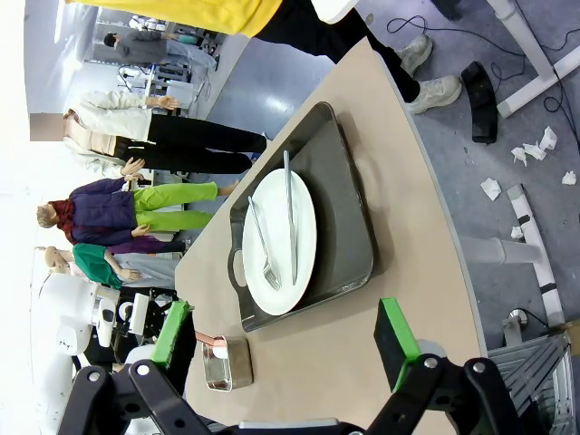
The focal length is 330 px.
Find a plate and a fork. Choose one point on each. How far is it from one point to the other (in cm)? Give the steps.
Plate: pixel (268, 197), depth ~ 62.4 cm
Fork: pixel (270, 275), depth ~ 60.1 cm
Gap across the image ~ 14.7 cm
Depth gap = 62.4 - 60.1 = 2.3 cm
Straight-line distance = sqrt(gap across the image**2 + depth gap**2) = sqrt(14.7**2 + 2.3**2) = 14.9 cm
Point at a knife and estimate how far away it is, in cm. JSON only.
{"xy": [286, 156], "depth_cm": 53.8}
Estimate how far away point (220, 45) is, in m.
4.06
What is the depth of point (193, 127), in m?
2.11
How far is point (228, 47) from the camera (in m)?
3.76
